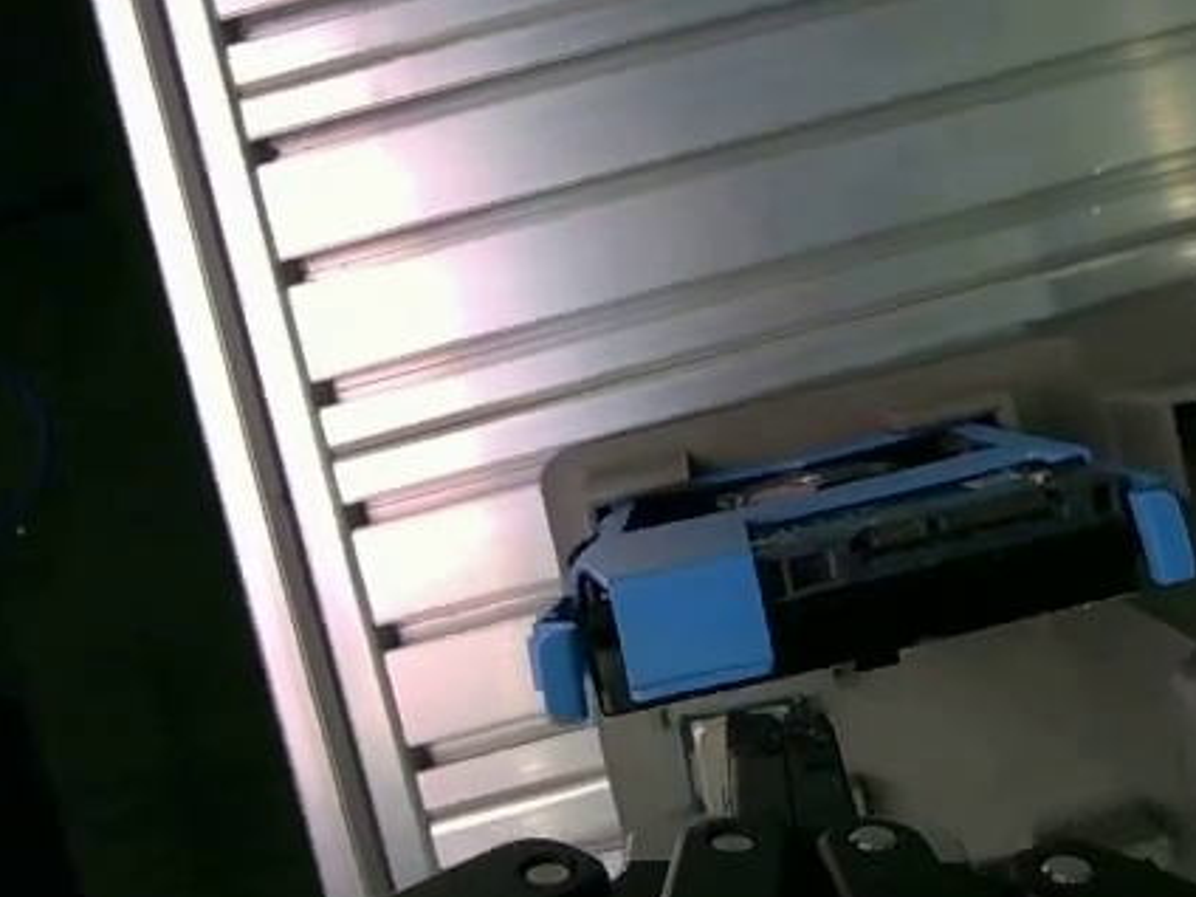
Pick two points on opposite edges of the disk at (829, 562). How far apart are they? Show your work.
Actual size ≈ 11.3 cm
Opposite edges: (536, 631), (1165, 485)
Size in pixels = √((1165 − 536)² + (631 − 485)²) = 646 px
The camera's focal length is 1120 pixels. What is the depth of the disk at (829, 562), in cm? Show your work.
Depth = focal length × actual size / size in pixels = 1120 × 11.3 / 646 = 19.6 cm
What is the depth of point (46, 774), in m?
1.153
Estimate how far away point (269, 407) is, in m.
0.356
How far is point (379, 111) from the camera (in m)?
0.356
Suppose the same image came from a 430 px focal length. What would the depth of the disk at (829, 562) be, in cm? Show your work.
Depth = focal length × actual size / size in pixels = 430 × 11.3 / 646 = 7.5 cm
